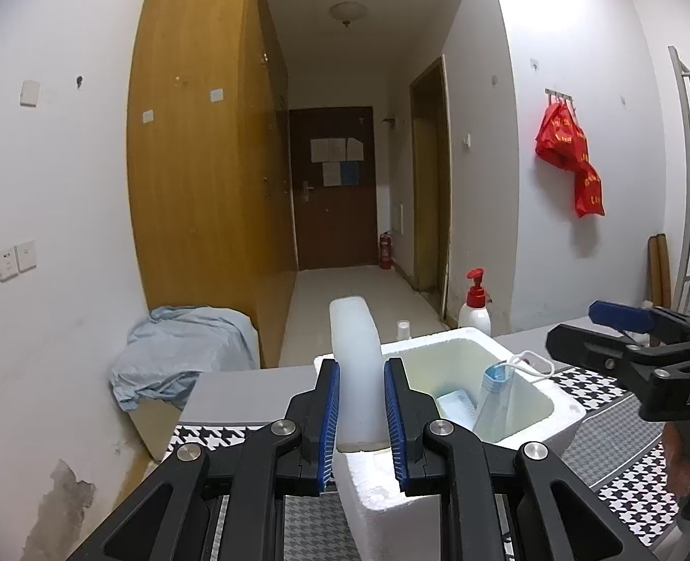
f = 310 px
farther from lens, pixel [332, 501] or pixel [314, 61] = Pixel [314, 61].
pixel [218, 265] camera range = 1.36 m.
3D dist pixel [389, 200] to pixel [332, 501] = 3.77 m.
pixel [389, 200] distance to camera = 3.80 m.
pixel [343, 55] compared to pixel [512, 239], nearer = Pixel [512, 239].
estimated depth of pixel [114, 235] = 1.09 m.
